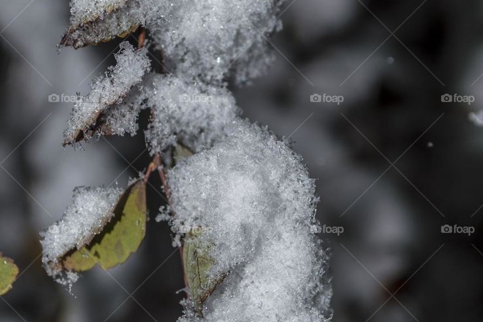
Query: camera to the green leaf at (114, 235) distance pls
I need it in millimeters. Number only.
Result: 171
